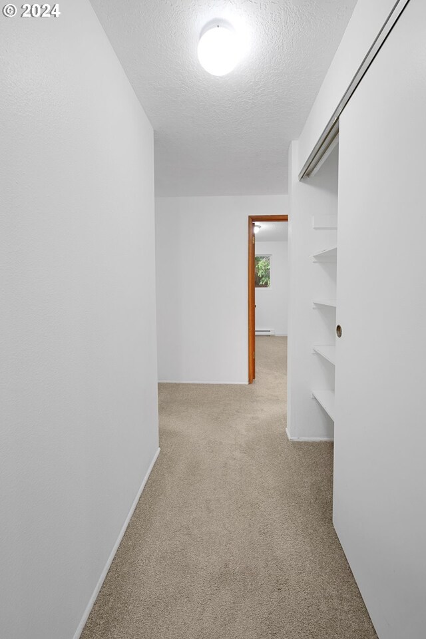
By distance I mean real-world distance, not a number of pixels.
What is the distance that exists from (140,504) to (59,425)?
1.14 meters

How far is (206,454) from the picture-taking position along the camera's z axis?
8.24 feet

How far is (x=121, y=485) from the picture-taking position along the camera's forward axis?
1669mm

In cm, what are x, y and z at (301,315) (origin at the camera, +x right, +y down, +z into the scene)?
(71, -3, 269)

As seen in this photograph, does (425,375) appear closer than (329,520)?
Yes

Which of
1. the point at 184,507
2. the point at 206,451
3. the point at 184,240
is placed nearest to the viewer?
the point at 184,507

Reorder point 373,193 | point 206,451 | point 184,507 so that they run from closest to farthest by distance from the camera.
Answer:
point 373,193
point 184,507
point 206,451

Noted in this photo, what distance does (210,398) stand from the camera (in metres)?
3.77

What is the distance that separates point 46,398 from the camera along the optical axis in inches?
39.0

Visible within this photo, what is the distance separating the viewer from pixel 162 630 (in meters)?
1.21

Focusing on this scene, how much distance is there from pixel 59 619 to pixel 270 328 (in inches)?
302

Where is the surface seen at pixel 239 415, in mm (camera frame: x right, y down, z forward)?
(257, 933, 3281)

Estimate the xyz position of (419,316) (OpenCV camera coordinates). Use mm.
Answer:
(558, -8, 909)

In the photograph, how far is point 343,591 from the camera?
53.7 inches

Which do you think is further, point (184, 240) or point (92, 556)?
point (184, 240)

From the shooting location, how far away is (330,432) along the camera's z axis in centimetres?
273

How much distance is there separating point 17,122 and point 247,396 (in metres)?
3.41

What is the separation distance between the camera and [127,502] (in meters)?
1.77

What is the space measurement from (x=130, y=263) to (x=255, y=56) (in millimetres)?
1192

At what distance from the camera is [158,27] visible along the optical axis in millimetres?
1429

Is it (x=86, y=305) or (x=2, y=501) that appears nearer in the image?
(x=2, y=501)

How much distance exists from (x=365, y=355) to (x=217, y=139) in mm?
2031

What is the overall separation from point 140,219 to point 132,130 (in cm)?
48
